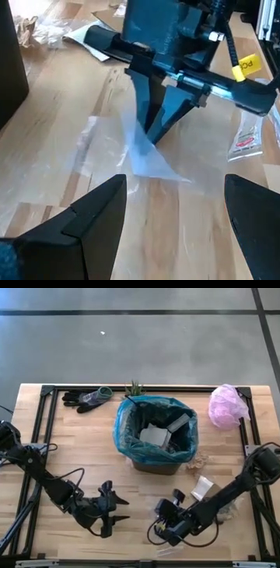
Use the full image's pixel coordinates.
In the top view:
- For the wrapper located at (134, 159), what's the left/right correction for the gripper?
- Probably 2.6 cm left.
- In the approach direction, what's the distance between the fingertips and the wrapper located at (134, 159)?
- Roughly 13.0 cm.
